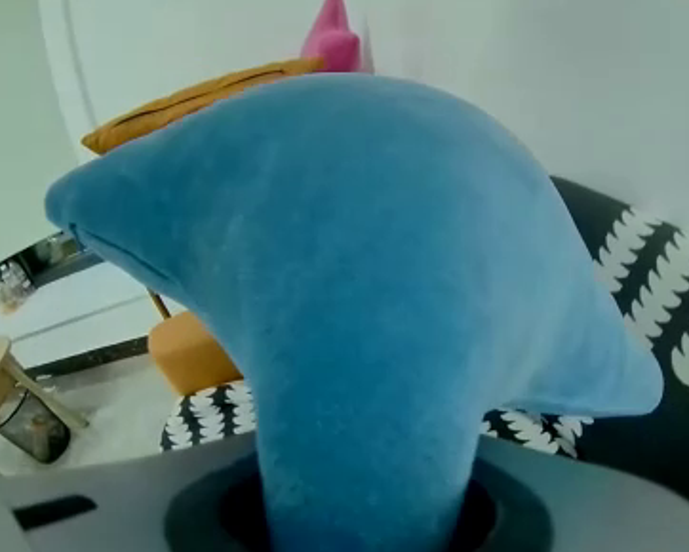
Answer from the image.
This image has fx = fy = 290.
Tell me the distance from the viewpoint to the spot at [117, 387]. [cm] About 100.5 cm.
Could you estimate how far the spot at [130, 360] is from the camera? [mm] About 1108 mm.
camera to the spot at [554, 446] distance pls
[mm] About 292 mm.
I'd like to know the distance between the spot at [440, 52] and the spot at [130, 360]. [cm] About 157.2 cm.
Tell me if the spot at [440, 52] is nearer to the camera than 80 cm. Yes.
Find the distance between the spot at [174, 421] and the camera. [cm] About 40.3 cm.
